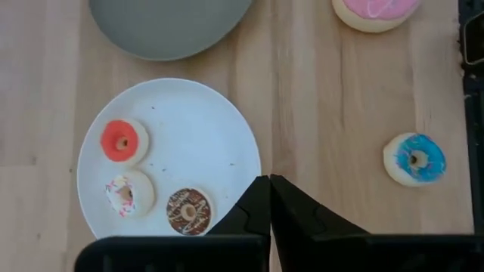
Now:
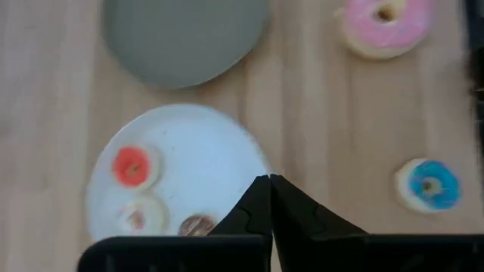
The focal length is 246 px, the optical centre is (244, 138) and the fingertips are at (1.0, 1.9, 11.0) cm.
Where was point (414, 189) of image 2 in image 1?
[402, 163]
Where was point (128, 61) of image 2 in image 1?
[114, 33]
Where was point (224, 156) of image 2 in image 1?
[213, 132]
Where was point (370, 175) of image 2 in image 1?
[359, 150]
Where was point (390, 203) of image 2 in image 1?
[378, 177]
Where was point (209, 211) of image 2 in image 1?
[199, 185]
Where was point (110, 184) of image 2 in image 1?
[99, 159]
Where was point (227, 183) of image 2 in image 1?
[216, 158]
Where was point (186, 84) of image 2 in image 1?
[171, 57]
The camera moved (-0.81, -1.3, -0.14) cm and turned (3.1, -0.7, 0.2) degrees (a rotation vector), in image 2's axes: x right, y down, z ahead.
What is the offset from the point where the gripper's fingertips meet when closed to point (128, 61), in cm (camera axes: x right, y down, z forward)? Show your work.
Match in image 1: (114, 33)
Lens distortion: small
With the camera's turn undone = (114, 33) rotated by (-3.1, 0.7, -0.2) degrees = (120, 49)
Shift in y = 49 - 61 = -12 px
Pixels from centre = 49 - 138 = -89 px
Depth = (focal length * move down - pixels from centre * move ahead) / shift = (246 * (-1.3) - (-89) * (-0.14)) / (-12) = (-319.8 - 12.46) / (-12) = -332.26 / (-12) = 27.7 cm
Right of the camera ≈ -13.2 cm
Down from the camera ≈ -8.8 cm
Offset = (right, down, depth) - fingertips = (-13.2, -8.8, 27.7) - (1.0, 1.9, 11.0) = (-14.2, -10.7, 16.7) cm
Between the fingers? no
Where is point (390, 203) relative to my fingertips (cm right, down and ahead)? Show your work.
Match in image 1: (378, 177)
Lens distortion: small, but the point shifts too little to triangulate reliably
Depth by eye ≈ 23.9 cm
Right of the camera ≈ 14.4 cm
Down from the camera ≈ 6.4 cm
Offset = (right, down, depth) - fingertips = (14.4, 6.4, 23.9) - (1.0, 1.9, 11.0) = (13.4, 4.5, 12.9) cm
Between the fingers? no
